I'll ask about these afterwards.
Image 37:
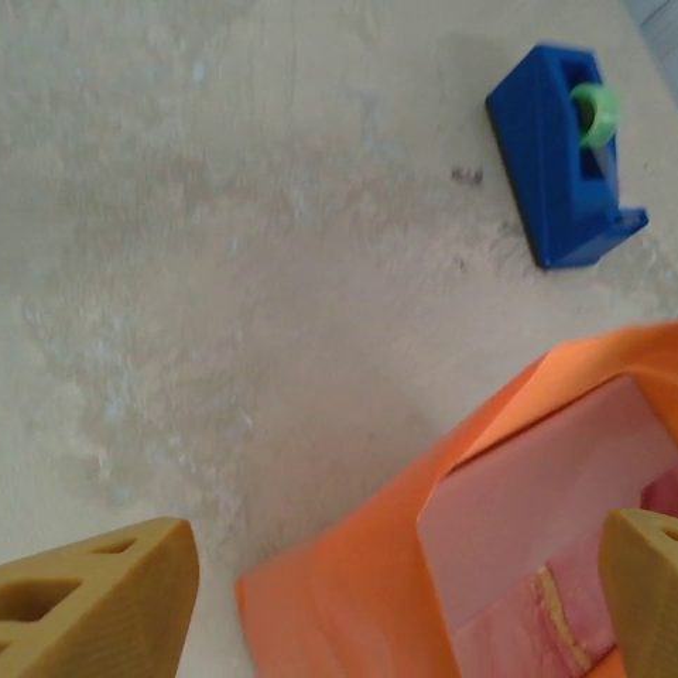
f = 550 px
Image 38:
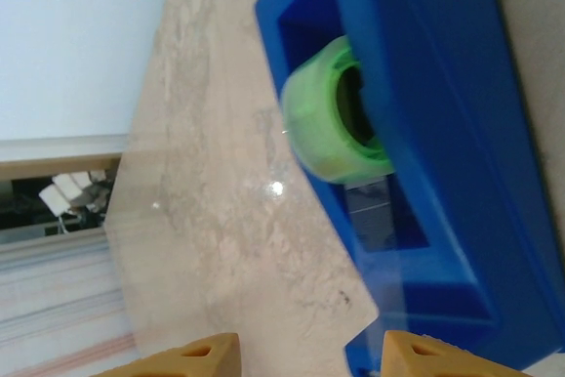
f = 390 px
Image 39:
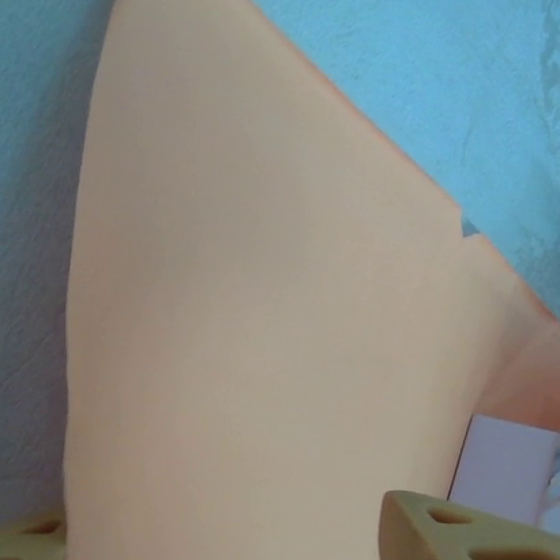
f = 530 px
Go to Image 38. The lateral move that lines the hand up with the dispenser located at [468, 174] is 4.5 cm right.
